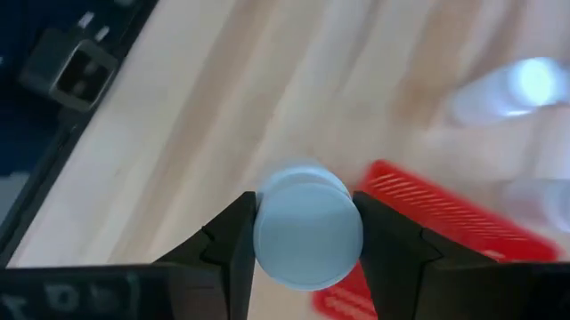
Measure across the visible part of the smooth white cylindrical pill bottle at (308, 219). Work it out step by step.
Real size ≈ 4.4 cm
Edge pixels: (308, 165), (308, 291)
Size in pixels = 291 - 165 = 126 px
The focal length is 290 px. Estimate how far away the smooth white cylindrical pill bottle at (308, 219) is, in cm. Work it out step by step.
Distance = focal length * real size / size in pixels = 290 * 4.4 / 126 = 10.1 cm
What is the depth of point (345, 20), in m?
0.270
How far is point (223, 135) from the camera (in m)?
0.255
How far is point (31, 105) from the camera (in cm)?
24.4
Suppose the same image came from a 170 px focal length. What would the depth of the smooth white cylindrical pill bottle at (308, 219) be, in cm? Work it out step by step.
Distance = focal length * real size / size in pixels = 170 * 4.4 / 126 = 5.9 cm
